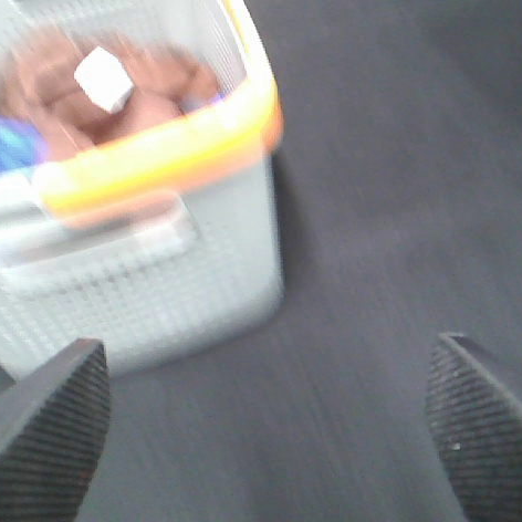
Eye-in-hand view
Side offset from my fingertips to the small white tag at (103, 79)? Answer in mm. left: 130 mm
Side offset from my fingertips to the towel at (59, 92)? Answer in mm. left: 173 mm
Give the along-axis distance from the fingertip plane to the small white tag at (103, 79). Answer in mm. 370 mm
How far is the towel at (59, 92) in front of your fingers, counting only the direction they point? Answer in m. 0.385 m
